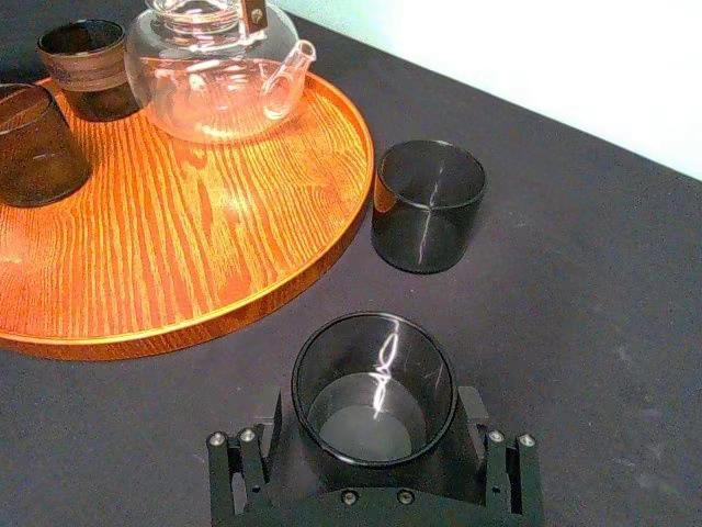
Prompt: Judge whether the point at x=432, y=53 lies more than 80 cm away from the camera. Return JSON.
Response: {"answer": false}

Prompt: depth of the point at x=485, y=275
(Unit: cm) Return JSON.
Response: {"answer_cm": 28.0}

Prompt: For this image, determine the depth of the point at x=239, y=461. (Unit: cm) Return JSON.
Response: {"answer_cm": 15.0}

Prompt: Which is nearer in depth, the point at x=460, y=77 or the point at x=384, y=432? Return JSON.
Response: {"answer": "point at x=384, y=432"}

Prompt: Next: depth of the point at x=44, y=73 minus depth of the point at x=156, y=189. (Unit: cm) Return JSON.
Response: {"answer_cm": 11.7}

